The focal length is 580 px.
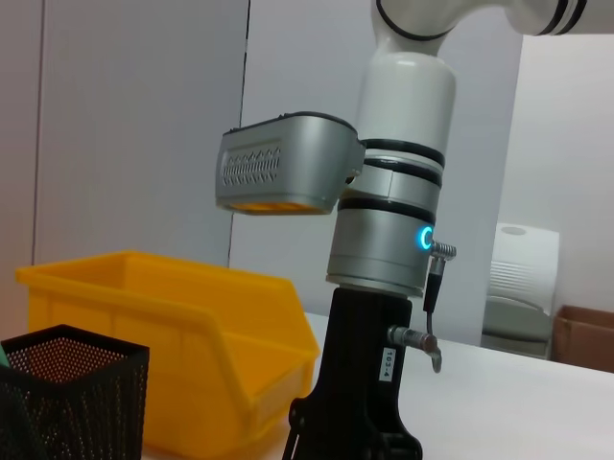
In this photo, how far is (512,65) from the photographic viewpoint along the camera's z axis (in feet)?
2.655

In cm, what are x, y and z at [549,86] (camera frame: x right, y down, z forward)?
(118.3, -69.7, 281.0)

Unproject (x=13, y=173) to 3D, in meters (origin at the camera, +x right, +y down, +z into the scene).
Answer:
(-0.258, -0.053, 0.531)

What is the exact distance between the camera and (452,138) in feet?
2.734

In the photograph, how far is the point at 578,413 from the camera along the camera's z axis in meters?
0.599

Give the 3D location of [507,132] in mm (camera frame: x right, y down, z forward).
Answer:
(287, -139, 816)

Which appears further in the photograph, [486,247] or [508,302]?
[508,302]

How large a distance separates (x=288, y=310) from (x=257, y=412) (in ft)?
0.400

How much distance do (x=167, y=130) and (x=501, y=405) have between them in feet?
1.642

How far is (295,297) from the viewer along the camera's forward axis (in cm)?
52.5

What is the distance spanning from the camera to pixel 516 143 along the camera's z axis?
2.879 meters

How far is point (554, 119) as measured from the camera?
282.1cm

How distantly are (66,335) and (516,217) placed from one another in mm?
2808

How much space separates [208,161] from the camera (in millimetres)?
842

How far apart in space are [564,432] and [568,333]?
210.5cm

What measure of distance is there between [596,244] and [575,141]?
504 millimetres

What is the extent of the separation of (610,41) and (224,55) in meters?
2.506

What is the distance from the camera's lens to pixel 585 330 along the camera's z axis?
242.4cm

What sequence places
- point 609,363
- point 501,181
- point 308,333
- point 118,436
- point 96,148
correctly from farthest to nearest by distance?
point 609,363
point 501,181
point 96,148
point 308,333
point 118,436

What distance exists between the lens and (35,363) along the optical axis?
36.2 centimetres

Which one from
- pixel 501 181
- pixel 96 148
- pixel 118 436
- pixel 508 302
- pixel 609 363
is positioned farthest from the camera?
pixel 508 302

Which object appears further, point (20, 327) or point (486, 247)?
point (486, 247)
